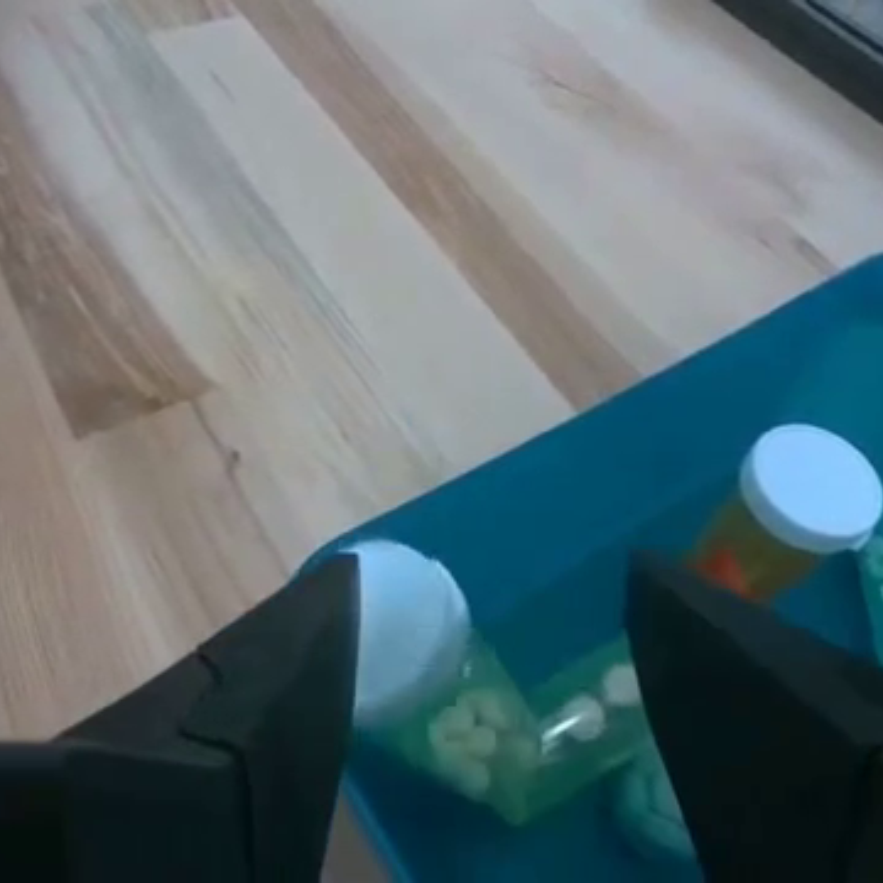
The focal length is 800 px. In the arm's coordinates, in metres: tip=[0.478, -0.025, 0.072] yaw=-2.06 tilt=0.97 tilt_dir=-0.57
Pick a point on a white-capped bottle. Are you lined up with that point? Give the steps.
White-capped bottle: at (410, 629)
Where the gripper would land if it went straight down: (486, 613)
Offset right in the picture ≈ -0.011 m
Offset up in the picture ≈ -0.003 m
Picture right, in the arm's axes = (cos(yaw), sin(yaw)) = (cos(-2.06), sin(-2.06)) = (-0.470, -0.883)
Picture up, in the arm's axes = (-sin(yaw), cos(yaw)) = (0.883, -0.470)
Move = offset right · picture right + offset up · picture up = -0.011 · (-0.470, -0.883) + (-0.003) · (0.883, -0.470) = (0.003, 0.011) m
Goal = tip + move = (0.478, -0.025) + (0.003, 0.011) = (0.481, -0.014) m
Distance to move = √(0.003² + 0.011²) = 0.011 m
Lined up (within 0.02 m)? 0.011 < 0.02, so yes
